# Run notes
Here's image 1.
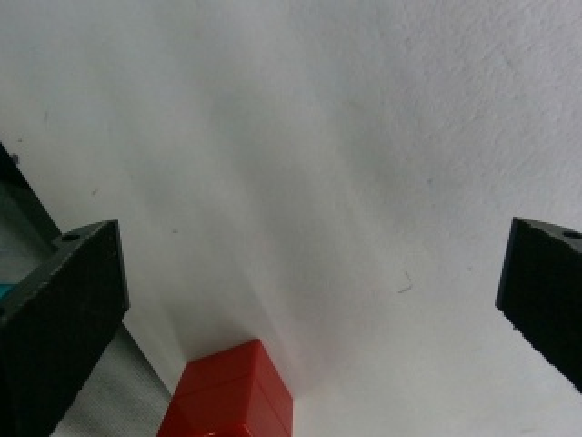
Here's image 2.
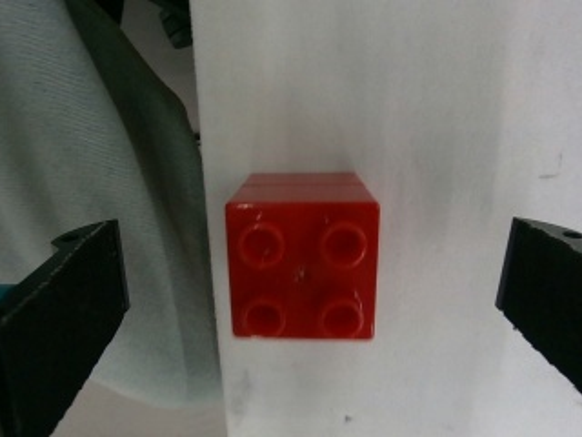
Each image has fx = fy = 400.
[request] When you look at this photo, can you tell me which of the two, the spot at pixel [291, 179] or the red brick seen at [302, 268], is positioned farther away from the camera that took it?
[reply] the spot at pixel [291, 179]
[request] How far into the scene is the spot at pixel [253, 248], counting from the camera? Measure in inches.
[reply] 3.4 inches
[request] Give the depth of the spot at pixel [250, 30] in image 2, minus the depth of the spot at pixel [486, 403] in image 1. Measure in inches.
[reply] -1.9 inches
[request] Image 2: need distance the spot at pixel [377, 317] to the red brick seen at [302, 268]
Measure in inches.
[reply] 2.3 inches
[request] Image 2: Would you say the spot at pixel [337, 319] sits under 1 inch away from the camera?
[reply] no
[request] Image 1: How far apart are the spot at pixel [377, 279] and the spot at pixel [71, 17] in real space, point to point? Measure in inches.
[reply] 5.1 inches
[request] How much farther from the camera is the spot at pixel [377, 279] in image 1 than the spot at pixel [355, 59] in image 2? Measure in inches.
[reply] 1.1 inches
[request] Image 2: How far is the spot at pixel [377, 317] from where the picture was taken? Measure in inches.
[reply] 5.4 inches
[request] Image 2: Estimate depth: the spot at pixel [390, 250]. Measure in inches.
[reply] 5.1 inches
